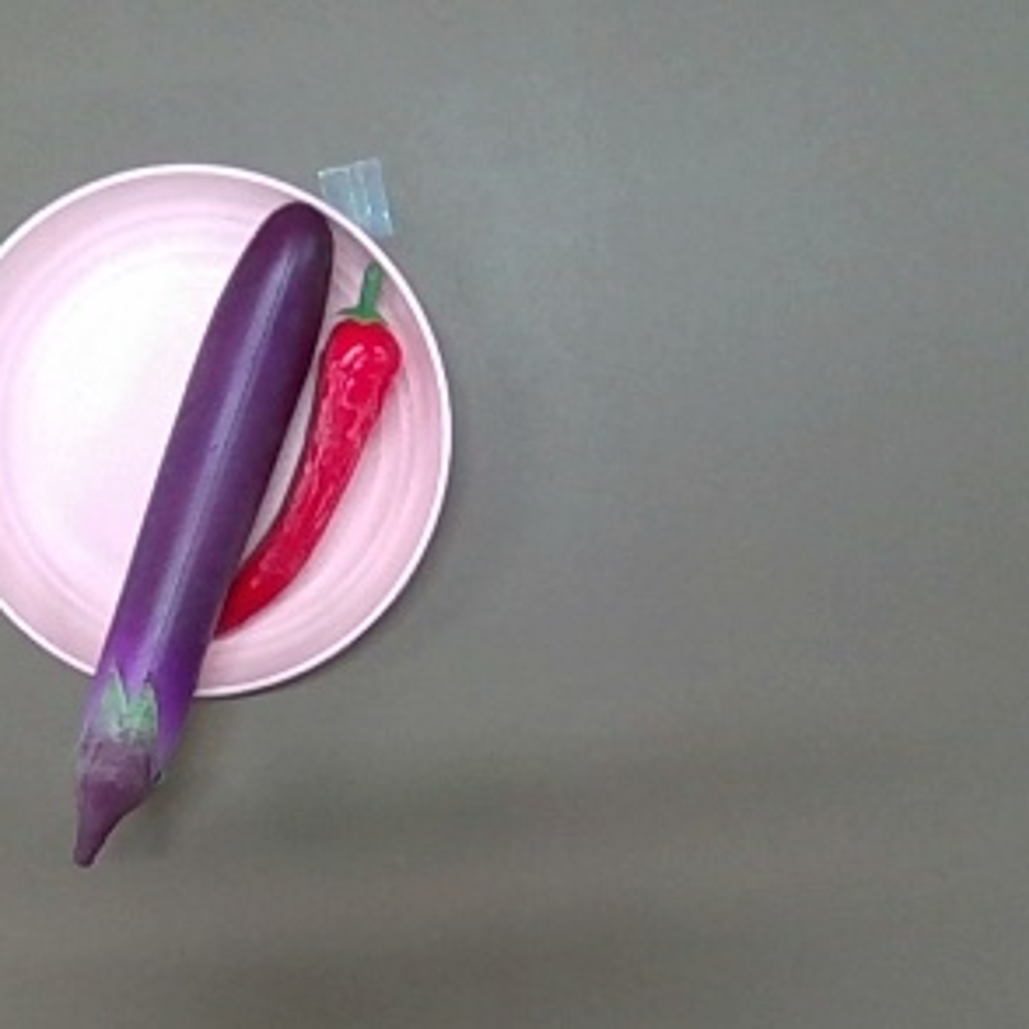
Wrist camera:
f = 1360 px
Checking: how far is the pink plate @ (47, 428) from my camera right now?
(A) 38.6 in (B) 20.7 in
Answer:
(B)
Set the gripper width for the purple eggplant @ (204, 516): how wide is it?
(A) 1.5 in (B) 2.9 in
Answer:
(A)
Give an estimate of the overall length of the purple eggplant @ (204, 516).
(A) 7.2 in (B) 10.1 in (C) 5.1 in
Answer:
(B)
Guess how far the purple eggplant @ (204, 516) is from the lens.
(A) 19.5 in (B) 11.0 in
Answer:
(A)
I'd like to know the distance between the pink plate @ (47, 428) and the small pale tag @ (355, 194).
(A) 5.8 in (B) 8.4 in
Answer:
(A)
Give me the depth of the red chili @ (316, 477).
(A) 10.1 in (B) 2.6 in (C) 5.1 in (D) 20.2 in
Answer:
(D)
